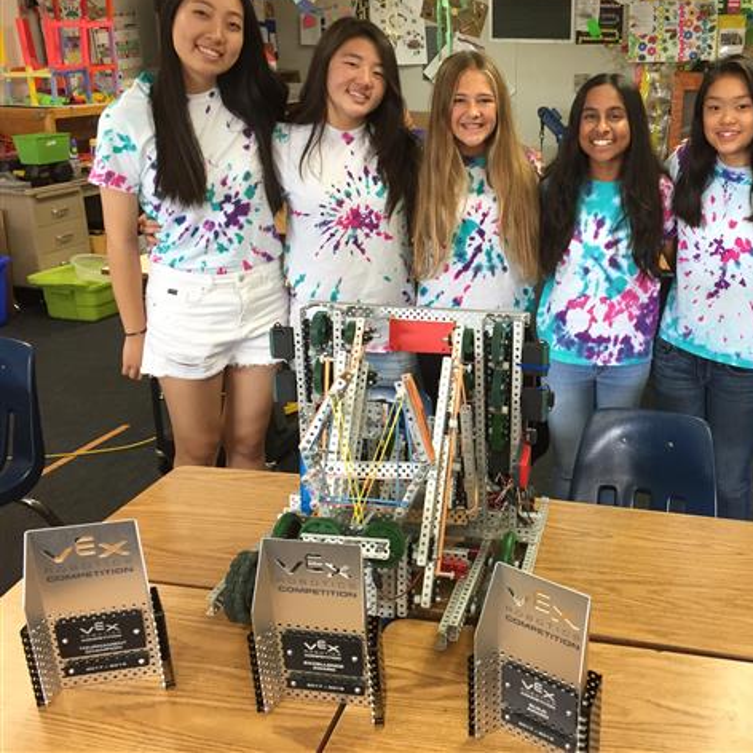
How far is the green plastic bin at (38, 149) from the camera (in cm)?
489.8
